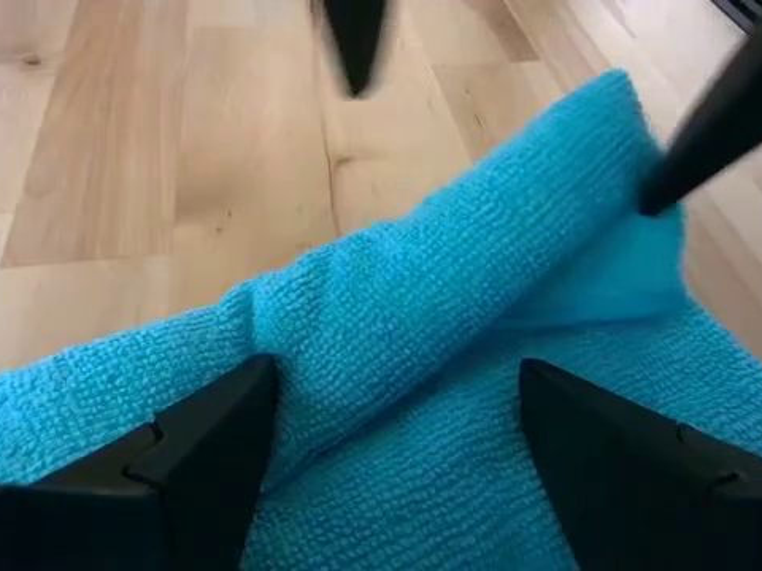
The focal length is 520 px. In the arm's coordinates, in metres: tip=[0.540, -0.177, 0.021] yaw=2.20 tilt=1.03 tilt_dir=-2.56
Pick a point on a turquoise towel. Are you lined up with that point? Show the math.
Turquoise towel: at (521, 272)
Going straight down, the gripper lands at: (398, 380)
Gap right in the picture ~ 0.023 m
Gap up in the picture ~ 0.015 m
Picture right, in the arm's axes = (cos(yaw), sin(yaw)) = (cos(2.20), sin(2.20)) = (-0.589, 0.808)
Picture up, in the arm's axes = (-sin(yaw), cos(yaw)) = (-0.808, -0.589)
Move = gap right * picture right + gap up * picture up = 0.023 * (-0.589, 0.808) + 0.015 * (-0.808, -0.589) = (-0.026, 0.010) m
Goal = tip + move = (0.540, -0.177) + (-0.026, 0.010) = (0.514, -0.167) m
Distance to move = sqrt((-0.026)**2 + 0.010**2) = 0.028 m
Lined up (within 0.02 m)? 0.028 >= 0.02, so no
